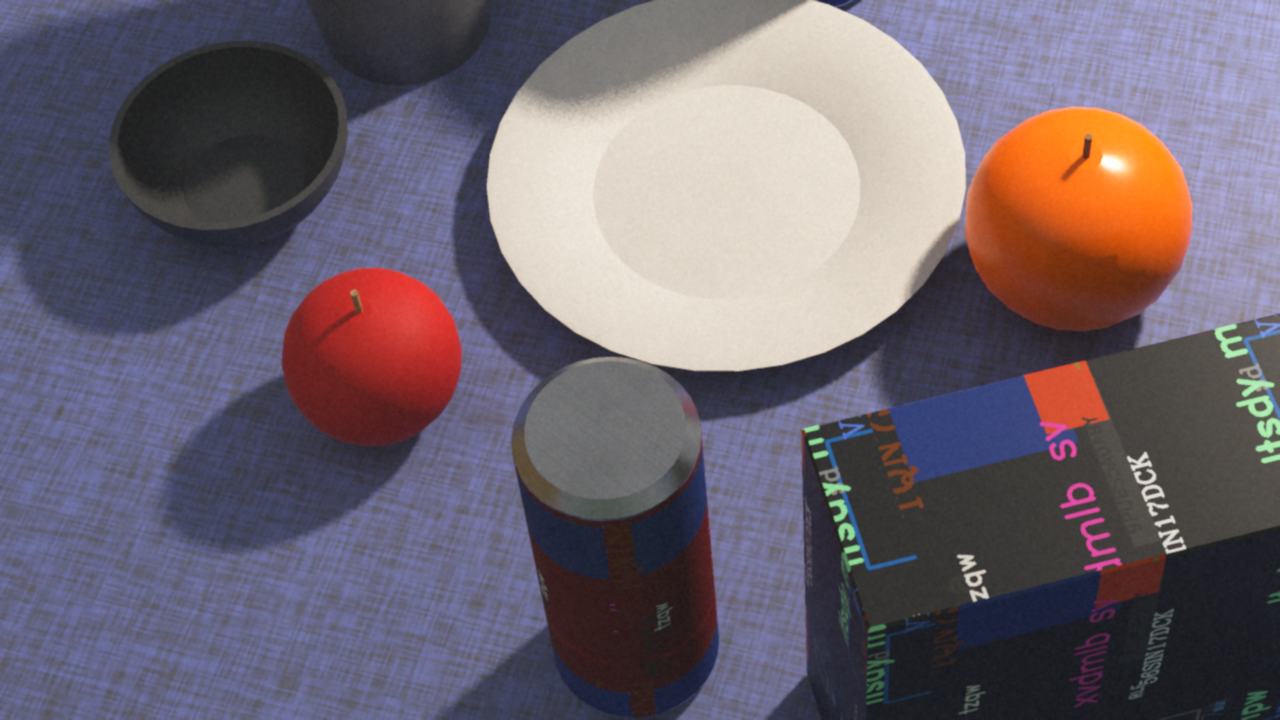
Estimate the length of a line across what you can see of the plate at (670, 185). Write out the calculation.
True span ≈ 16.9 cm
Edges: (487, 185), (965, 185)
Span in the image = 965 - 487 = 478 px
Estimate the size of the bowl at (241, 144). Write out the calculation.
True span ≈ 8.5 cm
Edges: (109, 144), (346, 144)
Span in the image = 346 - 109 = 237 px
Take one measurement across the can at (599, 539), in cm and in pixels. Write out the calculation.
True span ≈ 5.2 cm
Edges: (531, 545), (709, 530)
Span in the image = √((709 - 531)² + (545 - 530)²) = 179 px
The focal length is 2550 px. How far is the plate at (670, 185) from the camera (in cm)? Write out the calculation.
Depth = focal length × true span / span in the image = 2550 × 16.9 / 478 = 90.2 cm
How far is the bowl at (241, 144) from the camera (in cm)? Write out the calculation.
Depth = focal length × true span / span in the image = 2550 × 8.5 / 237 = 91.5 cm
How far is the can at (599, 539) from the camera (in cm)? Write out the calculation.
Depth = focal length × true span / span in the image = 2550 × 5.2 / 179 = 74.1 cm
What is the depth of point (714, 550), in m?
0.834
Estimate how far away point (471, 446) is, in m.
0.862
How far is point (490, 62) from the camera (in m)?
0.955
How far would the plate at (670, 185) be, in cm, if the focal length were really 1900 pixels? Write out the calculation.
Depth = focal length × true span / span in the image = 1900 × 16.9 / 478 = 67.2 cm
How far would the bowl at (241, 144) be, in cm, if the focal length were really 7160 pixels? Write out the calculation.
Depth = focal length × true span / span in the image = 7160 × 8.5 / 237 = 256.8 cm
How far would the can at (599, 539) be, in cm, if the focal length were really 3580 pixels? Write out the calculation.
Depth = focal length × true span / span in the image = 3580 × 5.2 / 179 = 104.0 cm
